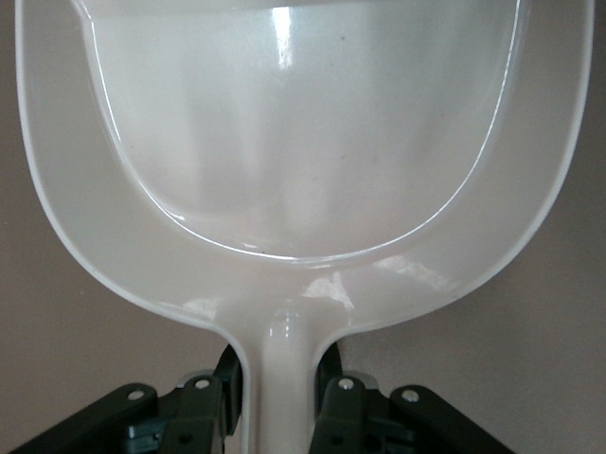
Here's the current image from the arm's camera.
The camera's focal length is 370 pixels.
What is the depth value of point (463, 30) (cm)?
18.0cm
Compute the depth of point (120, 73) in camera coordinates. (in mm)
198mm
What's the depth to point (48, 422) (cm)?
23.6cm
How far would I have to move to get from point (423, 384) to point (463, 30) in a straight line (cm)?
18.7cm
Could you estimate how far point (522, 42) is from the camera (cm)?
17.6cm
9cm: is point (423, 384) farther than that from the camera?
yes
